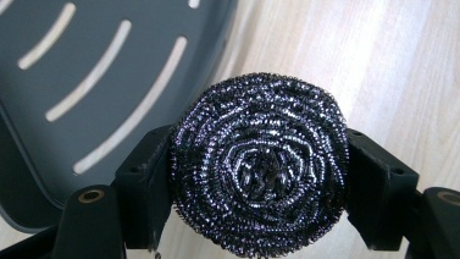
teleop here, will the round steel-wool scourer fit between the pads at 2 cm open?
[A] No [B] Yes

[A]

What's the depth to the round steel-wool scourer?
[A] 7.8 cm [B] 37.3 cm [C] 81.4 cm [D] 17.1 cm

[A]

